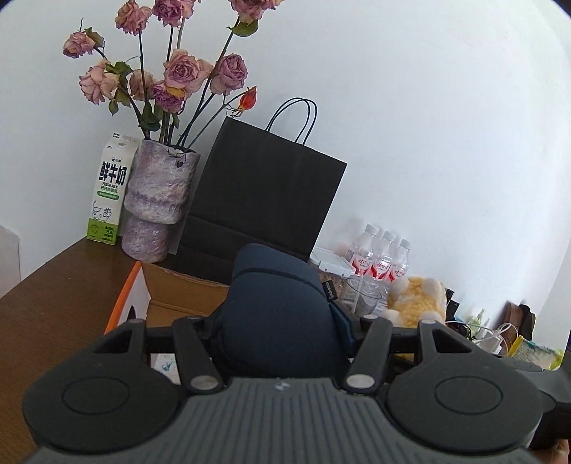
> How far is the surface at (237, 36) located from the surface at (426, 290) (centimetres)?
62.7 centimetres
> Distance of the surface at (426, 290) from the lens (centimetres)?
18.8 centimetres
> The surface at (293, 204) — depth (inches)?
20.0 inches
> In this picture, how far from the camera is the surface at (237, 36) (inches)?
18.9 inches
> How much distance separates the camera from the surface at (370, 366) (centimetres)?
6.6 centimetres
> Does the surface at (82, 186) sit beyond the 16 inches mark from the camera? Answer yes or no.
yes
